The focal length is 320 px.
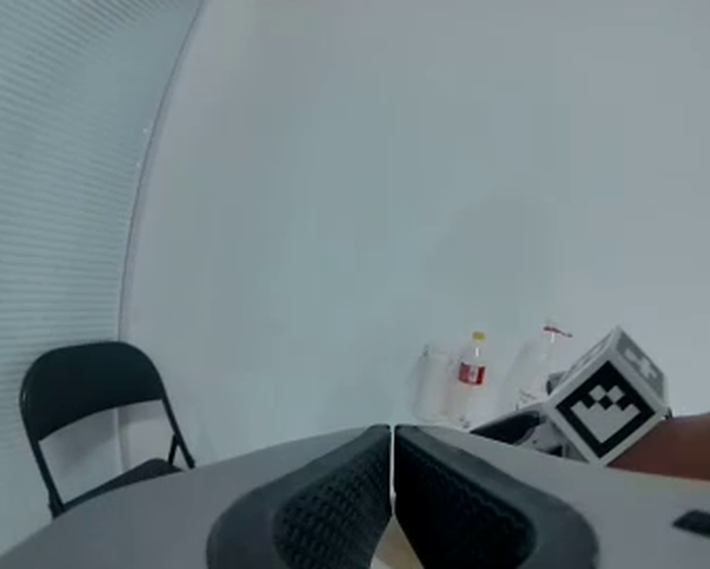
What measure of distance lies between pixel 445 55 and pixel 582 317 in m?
0.868

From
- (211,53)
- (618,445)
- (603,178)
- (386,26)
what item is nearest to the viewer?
(618,445)

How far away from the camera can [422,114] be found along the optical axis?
0.849 metres

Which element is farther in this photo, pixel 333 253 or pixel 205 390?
pixel 205 390

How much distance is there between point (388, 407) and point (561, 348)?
489 mm

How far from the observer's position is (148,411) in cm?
99.7

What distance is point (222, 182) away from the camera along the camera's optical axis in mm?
1048

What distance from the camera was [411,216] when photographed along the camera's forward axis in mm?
852

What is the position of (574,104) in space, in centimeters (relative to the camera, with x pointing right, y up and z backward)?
(60.3, 50.6, -68.7)

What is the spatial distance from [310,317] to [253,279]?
0.744 feet

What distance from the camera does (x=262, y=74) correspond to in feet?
3.375

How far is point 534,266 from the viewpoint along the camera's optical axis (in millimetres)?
730

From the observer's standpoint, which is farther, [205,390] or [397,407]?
[205,390]

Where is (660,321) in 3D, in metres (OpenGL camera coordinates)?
(0.768, -0.104, -0.596)

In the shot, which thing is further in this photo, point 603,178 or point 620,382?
point 603,178

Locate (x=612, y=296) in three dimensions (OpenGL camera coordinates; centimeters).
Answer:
(64.1, -3.5, -65.0)

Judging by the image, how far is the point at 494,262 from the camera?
76.9 centimetres

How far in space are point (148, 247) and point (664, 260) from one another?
1507mm

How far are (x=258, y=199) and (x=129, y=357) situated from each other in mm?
644

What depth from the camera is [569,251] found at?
69.5 centimetres

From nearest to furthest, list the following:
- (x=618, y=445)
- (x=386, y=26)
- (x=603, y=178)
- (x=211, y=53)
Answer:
(x=618, y=445), (x=603, y=178), (x=386, y=26), (x=211, y=53)

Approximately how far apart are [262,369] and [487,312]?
69.7 cm

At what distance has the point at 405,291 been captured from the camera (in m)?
0.852
